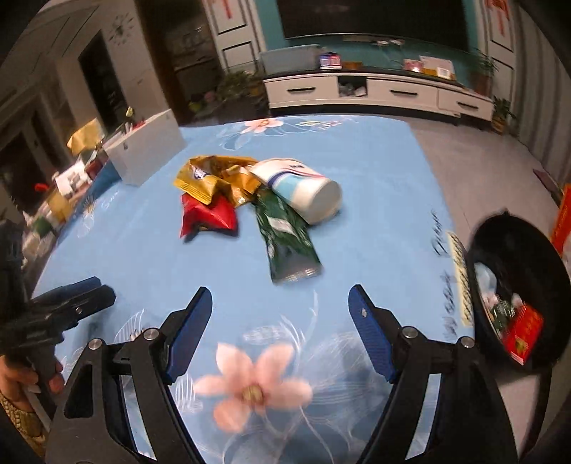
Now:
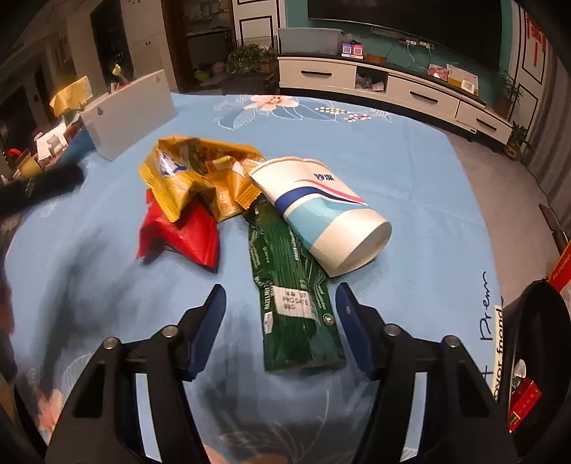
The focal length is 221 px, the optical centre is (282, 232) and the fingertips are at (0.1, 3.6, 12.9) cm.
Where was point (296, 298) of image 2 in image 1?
[284, 230]
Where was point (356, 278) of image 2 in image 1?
[327, 225]
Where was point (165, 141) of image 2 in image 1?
[194, 159]
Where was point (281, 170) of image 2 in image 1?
[269, 165]
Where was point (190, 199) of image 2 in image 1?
[216, 191]
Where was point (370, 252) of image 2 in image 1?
[332, 205]
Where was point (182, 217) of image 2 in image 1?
[213, 202]
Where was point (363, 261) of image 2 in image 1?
[328, 211]
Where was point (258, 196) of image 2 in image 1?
[259, 186]
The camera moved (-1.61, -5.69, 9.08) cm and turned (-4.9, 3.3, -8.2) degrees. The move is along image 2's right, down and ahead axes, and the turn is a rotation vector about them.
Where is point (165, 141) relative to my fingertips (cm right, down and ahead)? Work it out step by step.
Same point in image 1: (194, 159)
Lens distortion: too large to triangulate
Depth by eye ~ 14.8 cm
Right of the camera ~ -9.4 cm
Down from the camera ~ -7.3 cm
From the fingertips = (right, down, depth) - fingertips = (-9.4, -7.3, 14.8) - (0.1, 3.6, 12.9) = (-9.5, -10.9, 1.9) cm
Would closing now pinch that exact spot? no
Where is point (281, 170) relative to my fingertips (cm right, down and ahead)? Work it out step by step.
Same point in image 1: (269, 165)
Lens distortion: small
With the camera's turn undone = (269, 165) rotated by (4.9, -3.3, 8.2) degrees = (267, 141)
Parallax in y = 141 - 170 = -29 px
Pixels from centre = 141 - 232 = -91 px
Depth = (focal length * move down - pixels from centre * move ahead) / parallax = (221 * (-5.69) - (-91) * 9.08) / (-29) = (-1257.49 - (-826.28)) / (-29) = -431.21 / (-29) = 14.9 cm
Right of the camera ~ -0.1 cm
Down from the camera ~ -4.4 cm
From the fingertips = (right, down, depth) - fingertips = (-0.1, -4.4, 14.9) - (0.1, 3.6, 12.9) = (-0.2, -8.0, 2.0) cm
Would closing now pinch that exact spot? no
